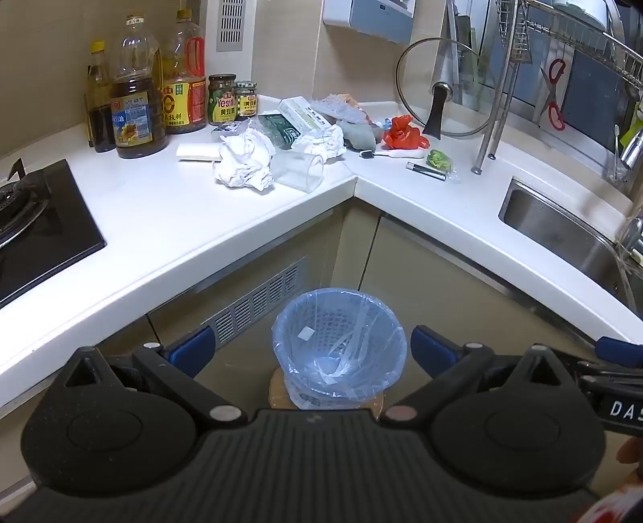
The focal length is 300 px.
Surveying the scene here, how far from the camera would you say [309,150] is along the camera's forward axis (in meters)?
0.50

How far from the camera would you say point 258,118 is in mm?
548

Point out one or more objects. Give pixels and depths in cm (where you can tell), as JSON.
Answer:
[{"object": "clear plastic cup", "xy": [299, 169]}, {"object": "small green wrapper", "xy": [440, 160], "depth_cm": 56.8}, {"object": "toothbrush", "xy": [392, 154], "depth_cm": 58.7}, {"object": "leaning glass lid", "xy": [442, 89]}, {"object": "red plastic bag", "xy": [404, 131], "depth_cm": 58.5}, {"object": "flattened white carton", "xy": [304, 117], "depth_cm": 53.9}]

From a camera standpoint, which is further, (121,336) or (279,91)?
(279,91)

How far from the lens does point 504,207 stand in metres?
0.50

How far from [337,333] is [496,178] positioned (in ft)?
1.79

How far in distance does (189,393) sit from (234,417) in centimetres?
1.5

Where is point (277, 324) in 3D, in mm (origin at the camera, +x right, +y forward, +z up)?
(-65, 537, -126)

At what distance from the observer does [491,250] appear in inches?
15.24

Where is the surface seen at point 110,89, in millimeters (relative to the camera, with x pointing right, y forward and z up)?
(-380, 400, 309)

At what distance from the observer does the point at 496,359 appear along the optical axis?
0.265ft

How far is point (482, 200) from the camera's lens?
19.83 inches

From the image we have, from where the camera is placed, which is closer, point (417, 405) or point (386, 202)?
point (417, 405)

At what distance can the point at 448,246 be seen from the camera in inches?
17.72

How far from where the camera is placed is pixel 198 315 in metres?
0.38

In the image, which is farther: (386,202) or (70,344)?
(386,202)

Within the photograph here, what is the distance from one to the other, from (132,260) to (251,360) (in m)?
0.36

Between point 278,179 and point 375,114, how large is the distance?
54.9 centimetres
